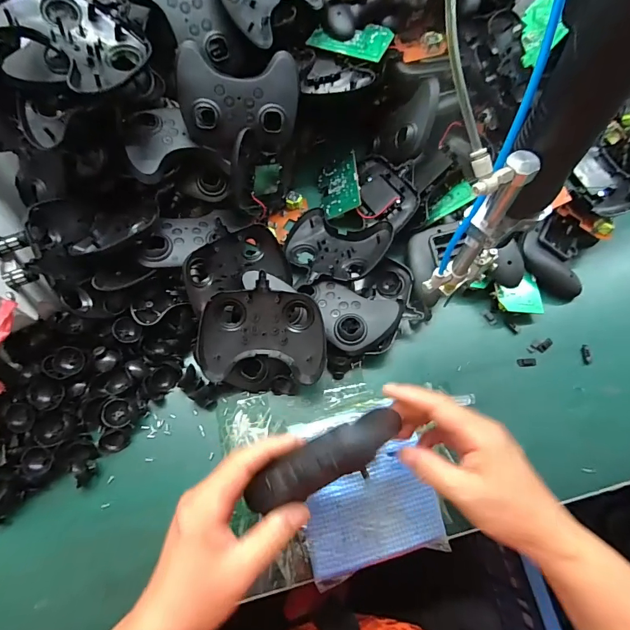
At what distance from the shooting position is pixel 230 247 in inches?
16.46

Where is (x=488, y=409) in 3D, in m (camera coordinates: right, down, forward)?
(0.178, 0.097, 0.403)

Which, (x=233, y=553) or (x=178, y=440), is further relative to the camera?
(x=178, y=440)

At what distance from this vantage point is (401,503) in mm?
357

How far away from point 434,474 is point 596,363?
0.269m

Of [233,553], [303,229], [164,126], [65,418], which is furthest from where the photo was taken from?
[303,229]

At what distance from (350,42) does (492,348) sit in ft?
1.261

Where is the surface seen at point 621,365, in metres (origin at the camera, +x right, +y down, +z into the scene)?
(0.335, 0.055, 0.432)

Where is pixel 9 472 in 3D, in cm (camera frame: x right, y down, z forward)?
(-27.7, 14.3, 35.7)

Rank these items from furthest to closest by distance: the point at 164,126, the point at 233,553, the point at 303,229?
the point at 303,229 → the point at 164,126 → the point at 233,553

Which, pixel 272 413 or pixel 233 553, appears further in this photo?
pixel 272 413

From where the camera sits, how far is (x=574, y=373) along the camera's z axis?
42.7 centimetres

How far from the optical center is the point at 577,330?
0.447m

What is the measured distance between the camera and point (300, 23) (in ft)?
1.535

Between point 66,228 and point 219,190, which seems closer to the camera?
point 66,228

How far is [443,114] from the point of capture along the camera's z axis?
0.449 metres

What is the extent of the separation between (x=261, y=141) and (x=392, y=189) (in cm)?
16.6

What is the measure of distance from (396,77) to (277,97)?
0.173 m

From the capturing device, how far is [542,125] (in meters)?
0.195

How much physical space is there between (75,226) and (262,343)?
0.225 meters

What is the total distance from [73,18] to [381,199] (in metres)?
0.350

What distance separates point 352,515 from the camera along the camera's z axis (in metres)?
0.351

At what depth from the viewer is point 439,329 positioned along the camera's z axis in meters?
0.445
